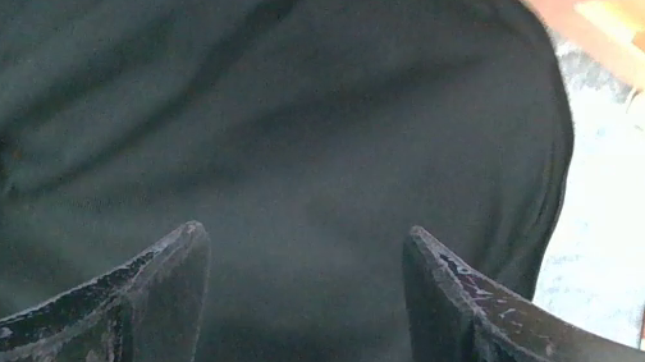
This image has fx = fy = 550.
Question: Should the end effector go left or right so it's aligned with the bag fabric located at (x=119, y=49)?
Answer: left

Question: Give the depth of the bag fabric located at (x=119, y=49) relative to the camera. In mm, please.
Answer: ~218 millimetres

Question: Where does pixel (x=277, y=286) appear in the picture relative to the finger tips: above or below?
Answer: below

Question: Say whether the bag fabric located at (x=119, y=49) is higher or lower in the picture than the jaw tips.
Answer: higher

